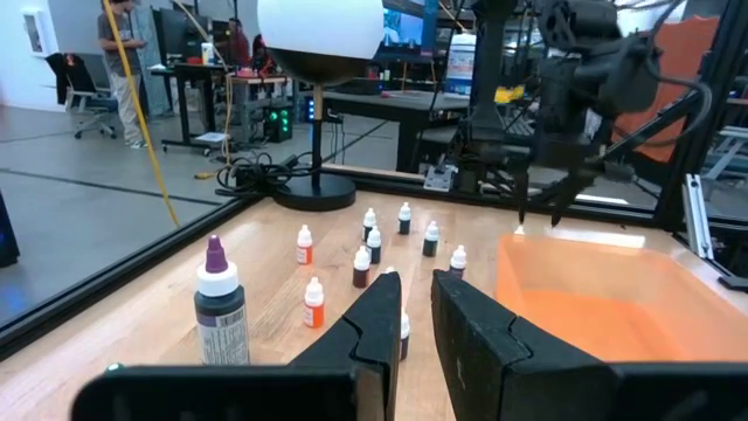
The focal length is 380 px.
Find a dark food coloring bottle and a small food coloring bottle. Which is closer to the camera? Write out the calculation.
Dark food coloring bottle: pixel (362, 256), depth: about 42.4 cm
Small food coloring bottle: pixel (305, 234), depth: about 47.0 cm
Compare the depths: 42.4 < 47.0
Closer: dark food coloring bottle
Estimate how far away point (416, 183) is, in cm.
80.0
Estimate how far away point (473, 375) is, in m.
0.072
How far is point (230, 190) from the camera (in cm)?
65.6
